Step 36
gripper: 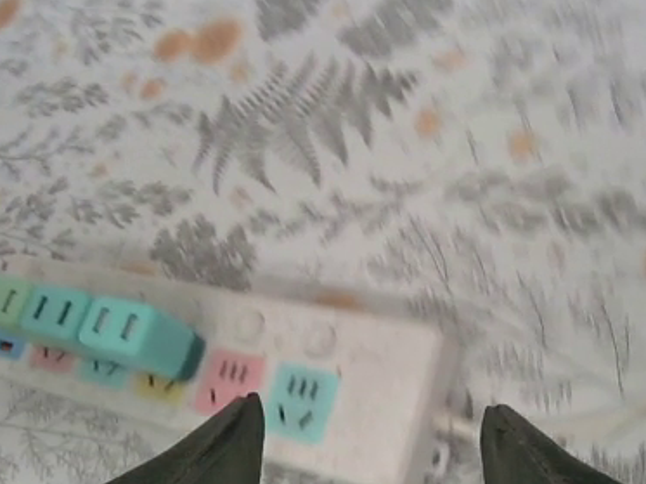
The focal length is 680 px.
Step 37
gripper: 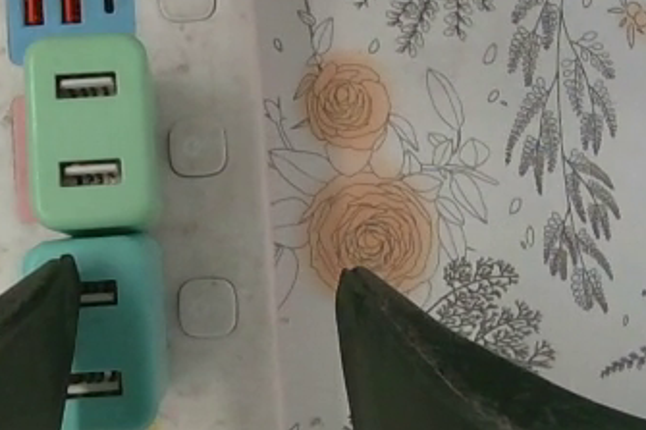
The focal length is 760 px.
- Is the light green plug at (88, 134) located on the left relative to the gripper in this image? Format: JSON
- {"value": true}
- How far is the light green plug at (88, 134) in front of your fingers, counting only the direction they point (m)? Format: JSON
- {"value_m": 0.03}
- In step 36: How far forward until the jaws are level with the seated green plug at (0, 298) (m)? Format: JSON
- {"value_m": 0.16}
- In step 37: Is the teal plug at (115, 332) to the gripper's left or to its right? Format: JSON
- {"value": "left"}
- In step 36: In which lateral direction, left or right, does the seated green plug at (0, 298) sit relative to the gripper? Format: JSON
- {"value": "left"}
